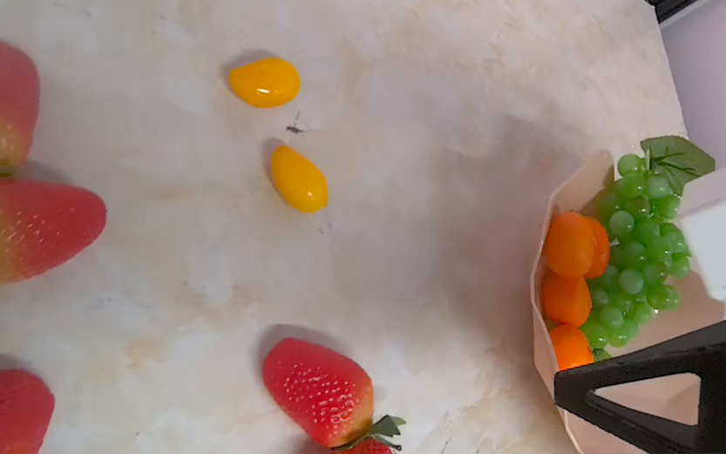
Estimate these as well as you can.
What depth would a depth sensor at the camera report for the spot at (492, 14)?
around 516 millimeters

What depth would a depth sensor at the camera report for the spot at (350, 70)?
around 390 millimeters

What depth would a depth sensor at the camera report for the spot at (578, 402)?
around 246 millimeters

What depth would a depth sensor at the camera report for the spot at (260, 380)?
around 290 millimeters

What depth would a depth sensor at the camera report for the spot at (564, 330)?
around 394 millimeters

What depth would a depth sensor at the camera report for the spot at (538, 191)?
around 479 millimeters

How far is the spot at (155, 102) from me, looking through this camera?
around 304 millimeters

